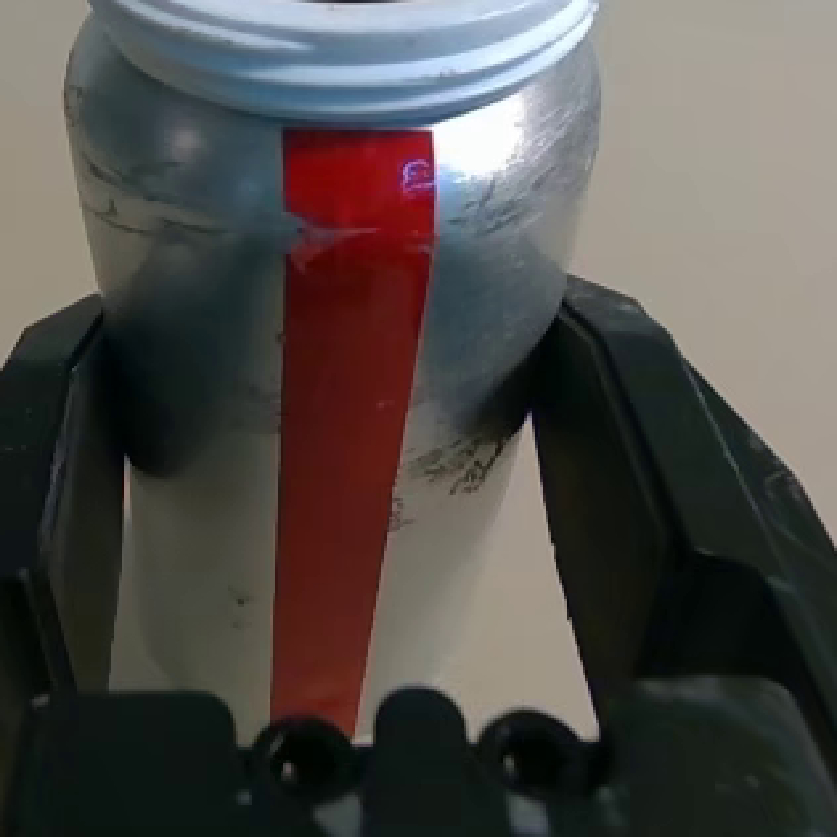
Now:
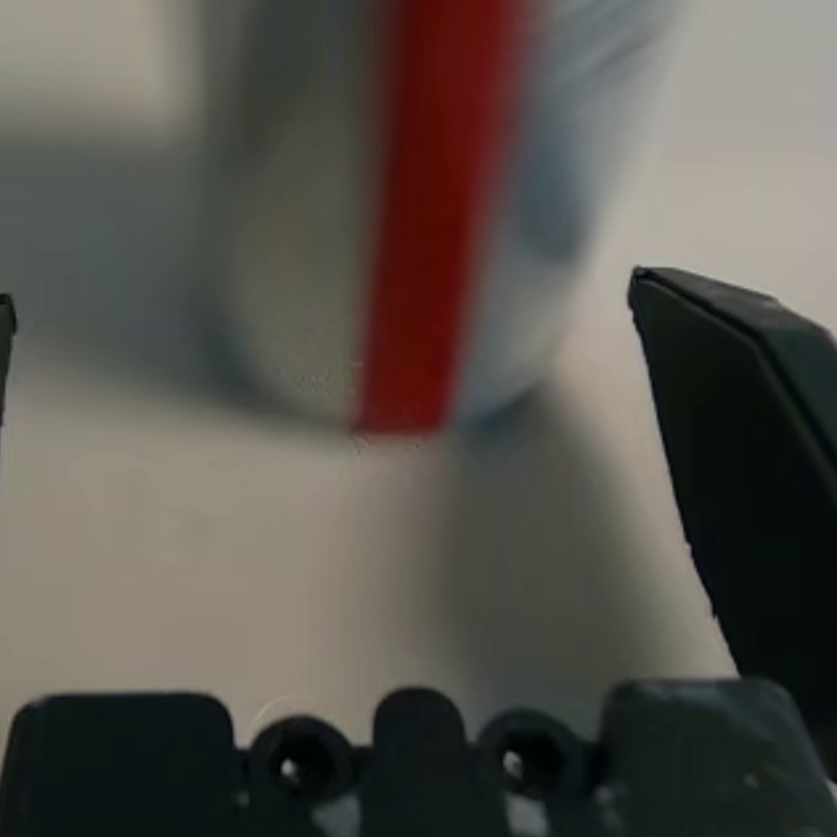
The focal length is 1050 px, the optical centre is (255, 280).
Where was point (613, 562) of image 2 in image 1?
out of view
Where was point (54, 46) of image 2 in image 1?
hidden
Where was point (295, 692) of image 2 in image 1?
out of view
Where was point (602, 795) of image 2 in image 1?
on the gripper
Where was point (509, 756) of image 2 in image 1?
on the gripper
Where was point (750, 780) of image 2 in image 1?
on the gripper
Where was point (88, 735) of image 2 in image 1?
on the gripper
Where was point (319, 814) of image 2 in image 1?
on the gripper
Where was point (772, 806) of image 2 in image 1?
on the gripper
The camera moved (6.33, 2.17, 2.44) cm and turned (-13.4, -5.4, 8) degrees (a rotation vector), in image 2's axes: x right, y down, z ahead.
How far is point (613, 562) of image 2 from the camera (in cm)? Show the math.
Match in image 1: out of view, so can't triangulate
Estimated depth ≈ 12.5 cm
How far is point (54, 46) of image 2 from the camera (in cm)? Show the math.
Match in image 1: hidden, so can't triangulate
Estimated depth ≈ 18.9 cm
